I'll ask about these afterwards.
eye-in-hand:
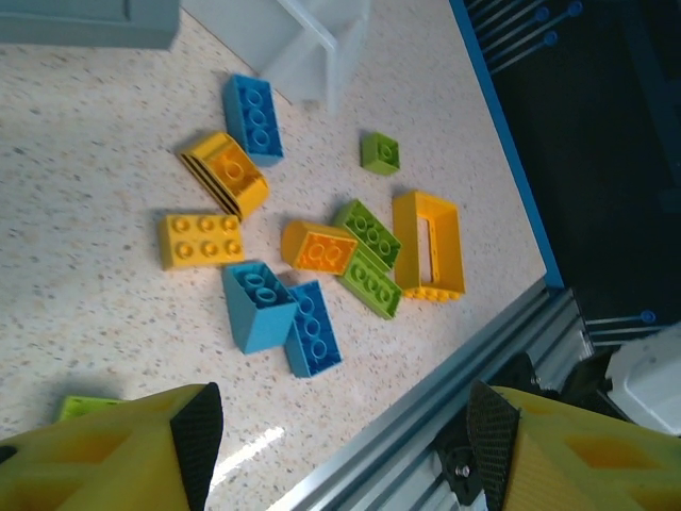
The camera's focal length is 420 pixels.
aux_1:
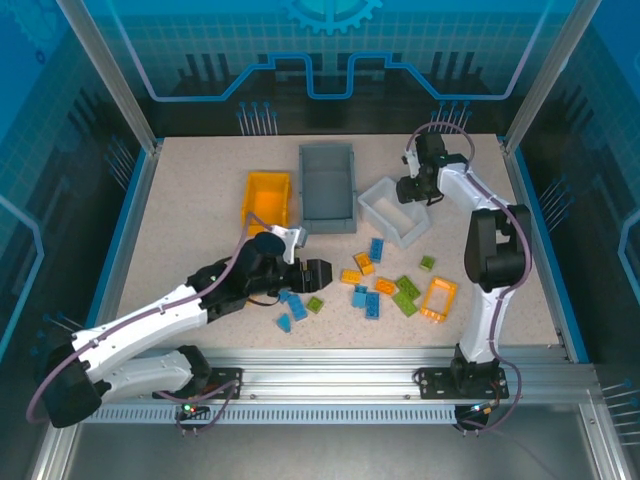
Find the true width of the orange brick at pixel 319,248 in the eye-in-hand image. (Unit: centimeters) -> 3.7 centimetres
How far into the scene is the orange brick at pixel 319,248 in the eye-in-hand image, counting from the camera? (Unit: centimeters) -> 31.2 centimetres
